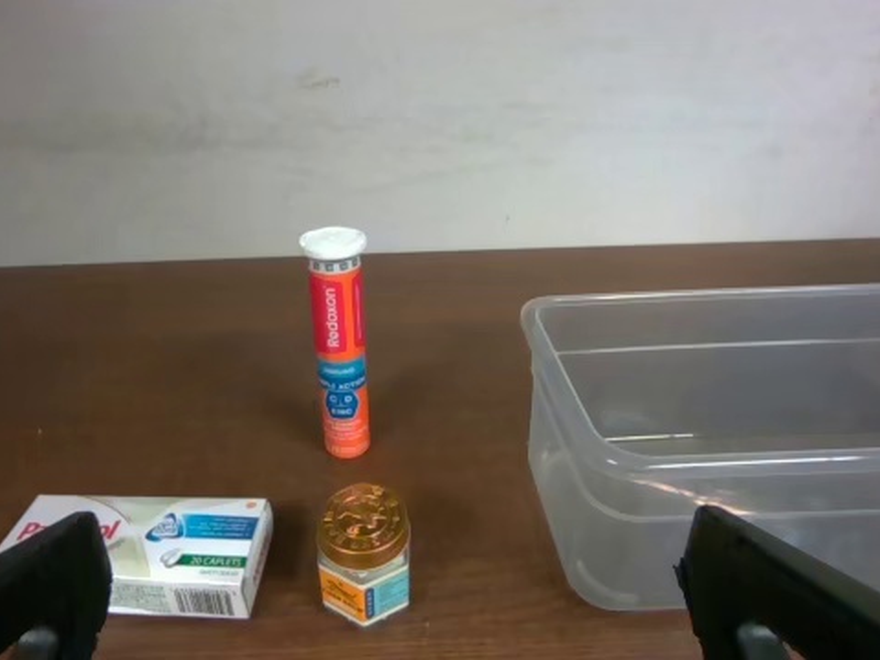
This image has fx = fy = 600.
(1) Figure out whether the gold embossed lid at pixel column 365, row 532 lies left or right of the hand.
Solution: In the photo, the gold embossed lid at pixel column 365, row 532 is found to the left of the gripper.
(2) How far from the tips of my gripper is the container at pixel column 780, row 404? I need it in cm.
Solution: Measured from the fingertips, the container at pixel column 780, row 404 is 34.4 centimetres away.
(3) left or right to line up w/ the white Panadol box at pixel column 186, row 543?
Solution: The white Panadol box at pixel column 186, row 543 is positioned to the gripper's left.
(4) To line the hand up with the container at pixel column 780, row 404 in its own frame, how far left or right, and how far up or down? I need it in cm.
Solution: The sideways and vertical offset from the gripper's axis to the container at pixel column 780, row 404 is 22.7 centimetres right and 12.3 centimetres down.
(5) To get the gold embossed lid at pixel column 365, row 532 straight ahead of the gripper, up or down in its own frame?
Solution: In the end effector's frame, pointing straight at the gold embossed lid at pixel column 365, row 532 requires the gripper to move down.
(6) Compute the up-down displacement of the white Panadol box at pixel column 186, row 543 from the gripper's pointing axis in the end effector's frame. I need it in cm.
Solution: On the wrist cam picture, the white Panadol box at pixel column 186, row 543 is away from where the fingers aim, vertically, by 13.1 centimetres down.
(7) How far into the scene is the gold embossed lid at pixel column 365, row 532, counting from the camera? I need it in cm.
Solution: The gold embossed lid at pixel column 365, row 532 is at a depth of 24.5 centimetres.
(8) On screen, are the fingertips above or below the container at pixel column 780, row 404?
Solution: In the image, the fingertips are below the container at pixel column 780, row 404.
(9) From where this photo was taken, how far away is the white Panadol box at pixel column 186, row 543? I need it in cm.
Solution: In this image, the depth of the white Panadol box at pixel column 186, row 543 is roughly 26.6 centimetres.
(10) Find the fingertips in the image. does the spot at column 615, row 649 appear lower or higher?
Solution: The spot at column 615, row 649 is lower in the image.
